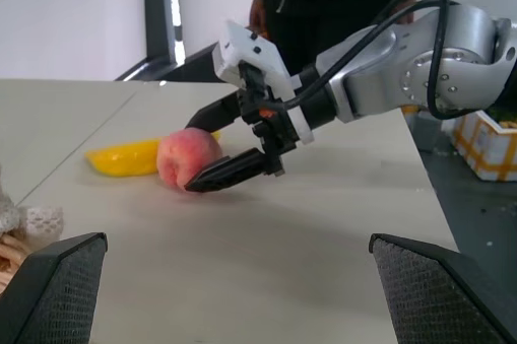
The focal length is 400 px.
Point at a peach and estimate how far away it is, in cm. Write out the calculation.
Position in the image: (185, 151)
Edge pixels: (160, 175), (209, 133)
Size in pixels = √((209 − 160)² + (175 − 133)²) = 65 px
Actual size ≈ 6.3 cm
Depth = focal length × actual size ÷ size in pixels = 400 × 6.3 ÷ 65 = 38.8 cm
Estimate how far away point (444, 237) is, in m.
0.309
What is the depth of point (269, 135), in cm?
32.5
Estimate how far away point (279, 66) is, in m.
0.309
